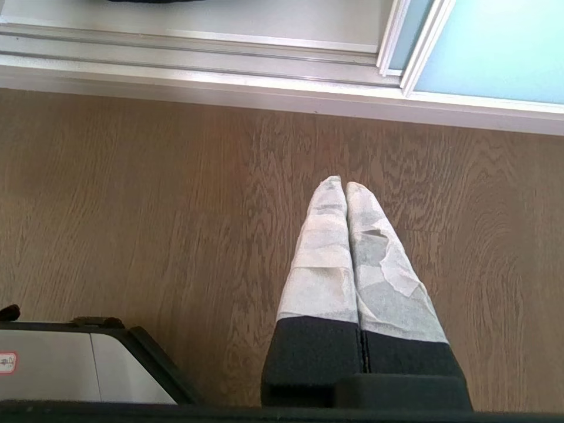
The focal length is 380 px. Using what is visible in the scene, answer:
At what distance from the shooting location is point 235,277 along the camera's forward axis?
678 millimetres

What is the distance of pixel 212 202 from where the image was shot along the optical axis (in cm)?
71.4

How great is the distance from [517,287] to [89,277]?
767 millimetres

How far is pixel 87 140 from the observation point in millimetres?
757

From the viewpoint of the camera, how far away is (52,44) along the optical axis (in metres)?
0.730

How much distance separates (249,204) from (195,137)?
17.3 cm

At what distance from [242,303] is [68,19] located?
627 mm

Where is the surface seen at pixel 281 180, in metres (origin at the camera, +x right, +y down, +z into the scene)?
(-0.001, -0.059, 0.717)

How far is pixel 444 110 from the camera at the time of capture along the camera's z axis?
2.270 feet

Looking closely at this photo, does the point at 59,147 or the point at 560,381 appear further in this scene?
the point at 59,147

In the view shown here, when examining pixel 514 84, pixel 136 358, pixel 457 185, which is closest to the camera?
pixel 136 358

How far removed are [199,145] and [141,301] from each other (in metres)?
0.304

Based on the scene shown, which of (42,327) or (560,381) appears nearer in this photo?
(42,327)

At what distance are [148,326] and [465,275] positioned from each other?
0.565 meters

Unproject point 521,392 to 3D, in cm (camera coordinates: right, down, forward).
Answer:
(40.4, 30.7, 60.7)

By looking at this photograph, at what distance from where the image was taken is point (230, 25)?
0.716 metres

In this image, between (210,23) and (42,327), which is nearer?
(42,327)

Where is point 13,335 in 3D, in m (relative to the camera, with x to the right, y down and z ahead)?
(-0.285, 0.132, 0.419)

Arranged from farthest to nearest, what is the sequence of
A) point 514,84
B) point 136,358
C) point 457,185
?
point 457,185 → point 514,84 → point 136,358

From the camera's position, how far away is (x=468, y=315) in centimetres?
64.2

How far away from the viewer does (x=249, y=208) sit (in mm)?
707

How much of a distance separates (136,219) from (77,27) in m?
0.383

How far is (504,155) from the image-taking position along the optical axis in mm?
708
